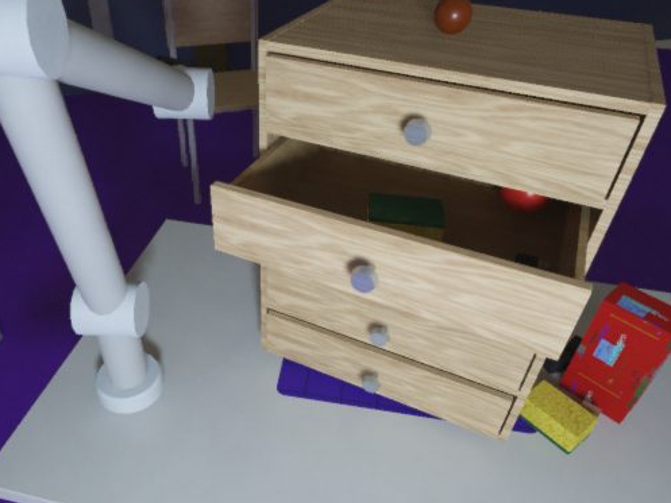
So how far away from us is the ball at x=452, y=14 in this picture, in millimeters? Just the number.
625
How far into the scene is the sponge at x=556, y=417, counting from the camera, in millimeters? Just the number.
802
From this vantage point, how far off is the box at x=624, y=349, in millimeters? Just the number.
800
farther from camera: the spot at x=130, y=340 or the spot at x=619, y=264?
spot at x=619, y=264
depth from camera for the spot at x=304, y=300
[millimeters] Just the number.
788
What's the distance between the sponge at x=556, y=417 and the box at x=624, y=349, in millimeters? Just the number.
132
